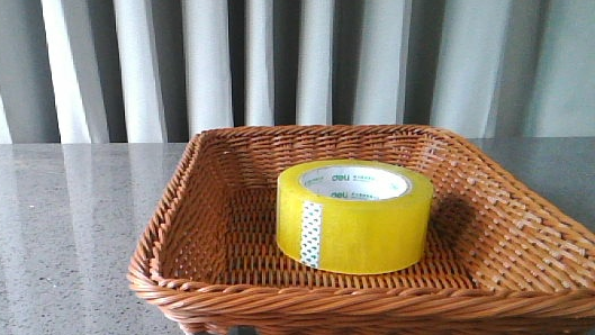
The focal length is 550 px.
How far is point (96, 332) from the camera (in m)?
0.34
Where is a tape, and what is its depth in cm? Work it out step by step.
Position in the image: (355, 215)
Endpoints: (276, 213), (427, 221)
Span in pixels = sqrt((427 - 276)^2 + (221 - 213)^2) = 151 px
Actual span: about 10.7 cm
Distance = focal length * actual span / span in pixels = 550 * 10.7 / 151 = 39.0 cm
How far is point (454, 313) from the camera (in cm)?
24.3
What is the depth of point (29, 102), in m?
0.78
